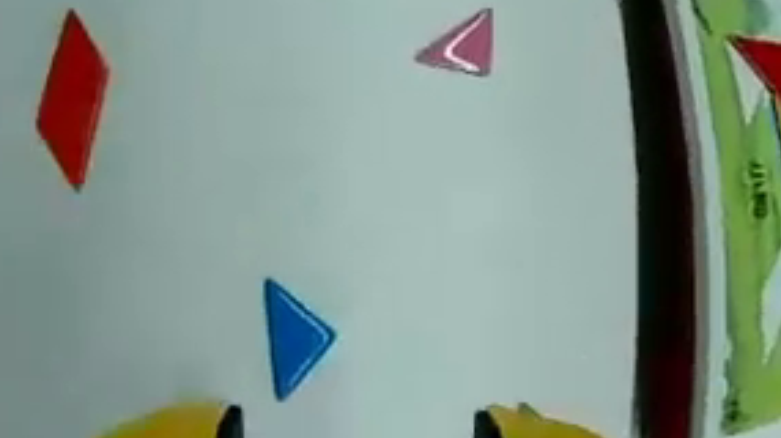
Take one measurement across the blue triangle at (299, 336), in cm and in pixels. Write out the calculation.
Actual size ~ 2.2 cm
Endpoints: (266, 340), (334, 332)
Size in pixels = sqrt((334 - 266)**2 + (340 - 332)**2) = 68 px
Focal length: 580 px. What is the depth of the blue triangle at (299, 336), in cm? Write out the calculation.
Distance = focal length * actual size / size in pixels = 580 * 2.2 / 68 = 18.8 cm
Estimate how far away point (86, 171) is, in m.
0.179
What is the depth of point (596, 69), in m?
0.225
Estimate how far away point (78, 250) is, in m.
0.173
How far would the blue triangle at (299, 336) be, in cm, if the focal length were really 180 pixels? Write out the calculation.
Distance = focal length * actual size / size in pixels = 180 * 2.2 / 68 = 5.8 cm
